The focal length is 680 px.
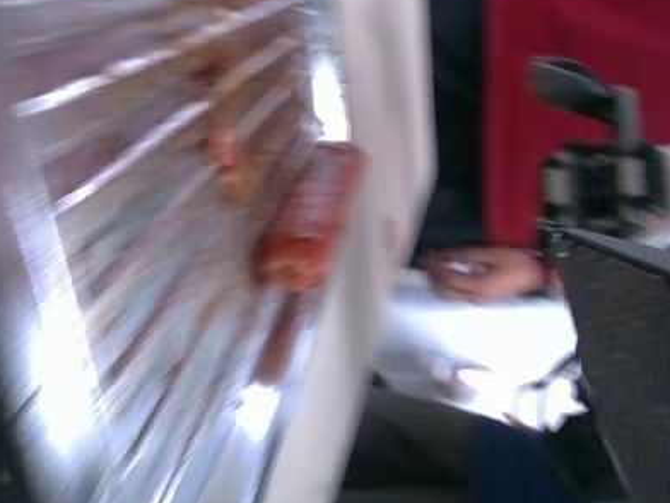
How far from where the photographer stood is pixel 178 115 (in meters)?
0.139

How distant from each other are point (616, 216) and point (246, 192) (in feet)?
0.785

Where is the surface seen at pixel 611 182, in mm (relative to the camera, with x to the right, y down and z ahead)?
(139, -36, 355)

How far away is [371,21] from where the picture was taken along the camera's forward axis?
0.360 metres

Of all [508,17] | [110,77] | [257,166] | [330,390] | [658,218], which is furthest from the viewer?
[508,17]

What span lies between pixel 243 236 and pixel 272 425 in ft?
0.196

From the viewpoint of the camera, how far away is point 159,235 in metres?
0.131

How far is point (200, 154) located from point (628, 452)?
103mm

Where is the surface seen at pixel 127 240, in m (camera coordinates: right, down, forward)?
(-0.037, -0.002, 0.119)

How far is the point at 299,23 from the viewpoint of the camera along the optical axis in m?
0.229

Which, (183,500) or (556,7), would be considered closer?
(183,500)

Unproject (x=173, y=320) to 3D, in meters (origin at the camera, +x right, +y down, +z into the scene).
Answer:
(-0.033, 0.014, 0.138)

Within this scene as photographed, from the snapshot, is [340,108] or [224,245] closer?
[224,245]

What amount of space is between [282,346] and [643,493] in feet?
0.452

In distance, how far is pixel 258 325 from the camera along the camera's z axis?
0.624 feet

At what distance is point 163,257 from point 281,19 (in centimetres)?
10.7

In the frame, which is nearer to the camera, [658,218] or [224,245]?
[224,245]

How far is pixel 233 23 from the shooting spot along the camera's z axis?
16.9 centimetres

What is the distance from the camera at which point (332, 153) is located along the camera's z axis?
0.257 meters

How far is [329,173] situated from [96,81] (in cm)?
13.8

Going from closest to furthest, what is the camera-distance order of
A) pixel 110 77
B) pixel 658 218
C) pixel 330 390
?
pixel 110 77
pixel 330 390
pixel 658 218

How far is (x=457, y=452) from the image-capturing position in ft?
3.008

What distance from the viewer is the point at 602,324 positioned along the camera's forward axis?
92 millimetres
